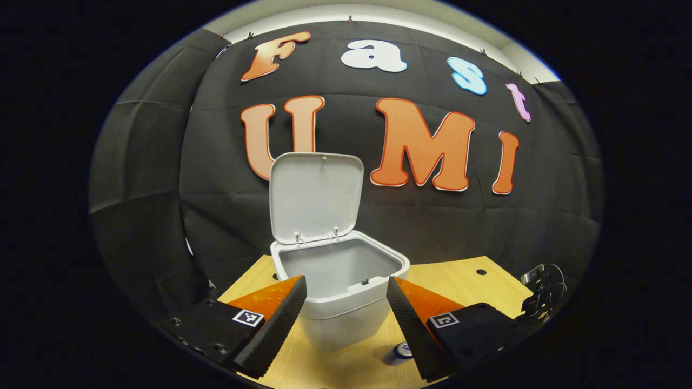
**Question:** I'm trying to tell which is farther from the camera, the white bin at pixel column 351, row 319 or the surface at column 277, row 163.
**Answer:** the surface at column 277, row 163

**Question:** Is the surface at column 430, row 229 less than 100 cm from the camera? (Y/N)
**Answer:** Y

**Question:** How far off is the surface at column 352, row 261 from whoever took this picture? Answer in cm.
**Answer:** 46.2 cm

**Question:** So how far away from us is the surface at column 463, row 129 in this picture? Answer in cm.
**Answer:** 46.9 cm

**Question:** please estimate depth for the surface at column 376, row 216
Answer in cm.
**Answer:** 60.2 cm

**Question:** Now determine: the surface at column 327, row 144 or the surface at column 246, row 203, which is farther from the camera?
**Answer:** the surface at column 246, row 203

